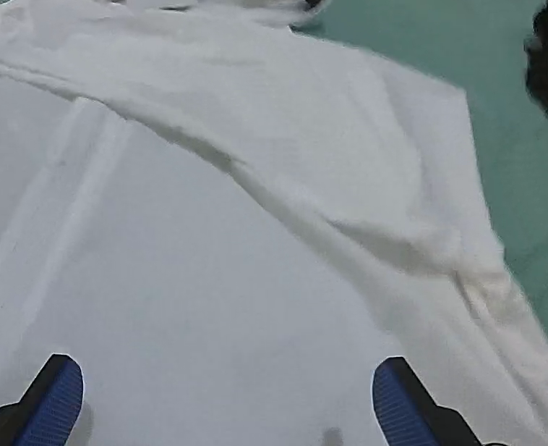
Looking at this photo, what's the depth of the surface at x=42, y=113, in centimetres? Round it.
22 cm
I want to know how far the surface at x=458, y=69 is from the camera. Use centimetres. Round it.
38 cm
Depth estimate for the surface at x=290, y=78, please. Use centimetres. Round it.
28 cm
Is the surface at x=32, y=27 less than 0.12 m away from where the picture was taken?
No
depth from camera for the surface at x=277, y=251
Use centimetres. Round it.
19 cm
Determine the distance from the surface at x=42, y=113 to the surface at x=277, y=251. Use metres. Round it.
0.15 m
